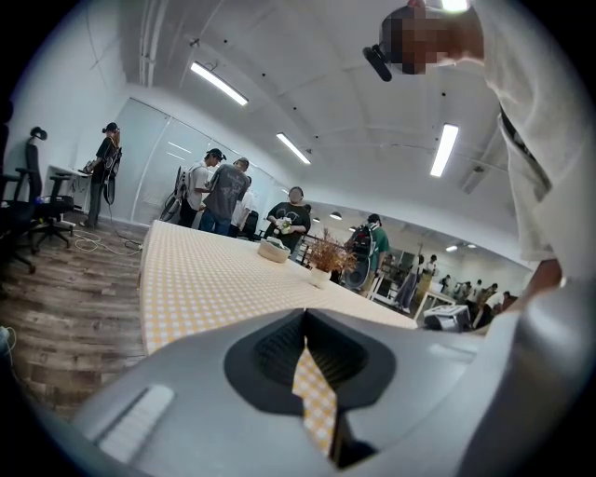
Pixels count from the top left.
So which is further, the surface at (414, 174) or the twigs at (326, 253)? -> surface at (414, 174)
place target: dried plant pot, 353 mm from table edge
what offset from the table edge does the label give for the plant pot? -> 353 mm
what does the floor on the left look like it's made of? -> Wood or wood-look planks
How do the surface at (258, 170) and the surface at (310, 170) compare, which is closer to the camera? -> surface at (258, 170)
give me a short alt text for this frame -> Wrist-cam view of people in a busy workspace
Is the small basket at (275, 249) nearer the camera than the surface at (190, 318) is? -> no
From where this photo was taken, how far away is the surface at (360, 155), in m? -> 3.38
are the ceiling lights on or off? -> The ceiling lights are on.
